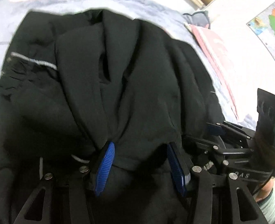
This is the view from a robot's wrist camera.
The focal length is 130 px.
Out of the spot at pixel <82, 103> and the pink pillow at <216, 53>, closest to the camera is the spot at pixel <82, 103>.
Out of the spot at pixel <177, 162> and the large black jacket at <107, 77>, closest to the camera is the spot at pixel <177, 162>.
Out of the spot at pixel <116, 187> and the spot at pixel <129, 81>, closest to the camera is the spot at pixel <116, 187>.
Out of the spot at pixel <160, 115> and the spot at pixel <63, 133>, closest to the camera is the spot at pixel <63, 133>.
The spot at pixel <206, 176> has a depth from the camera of 0.065 m.
